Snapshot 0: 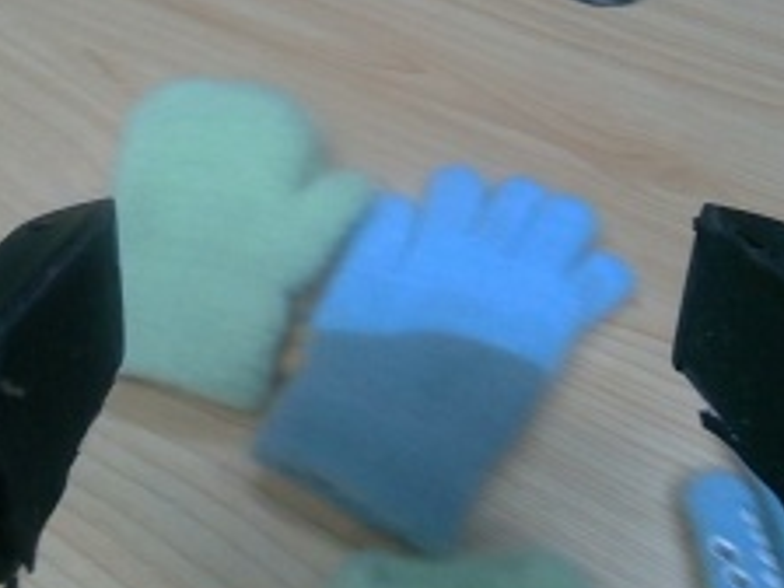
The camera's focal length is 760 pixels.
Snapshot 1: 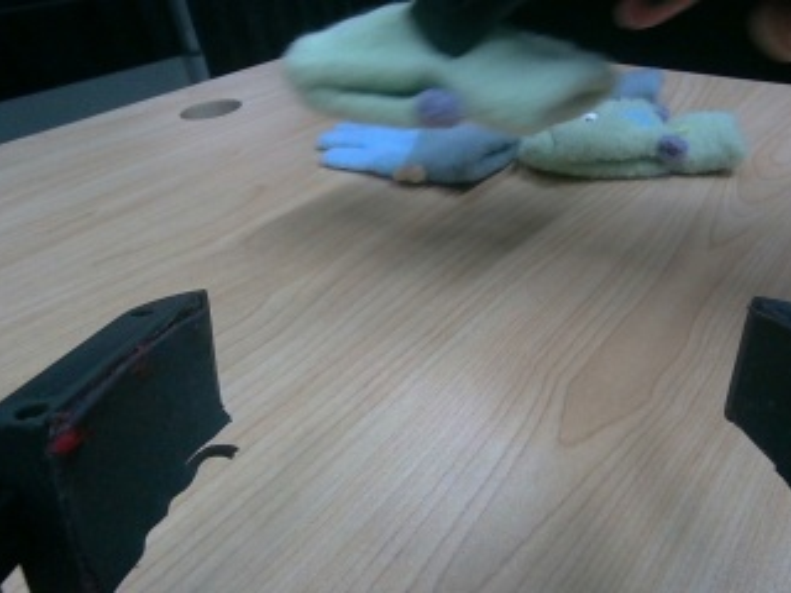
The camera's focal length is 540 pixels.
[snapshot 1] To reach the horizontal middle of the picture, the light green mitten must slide left.
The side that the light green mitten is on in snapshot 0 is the left.
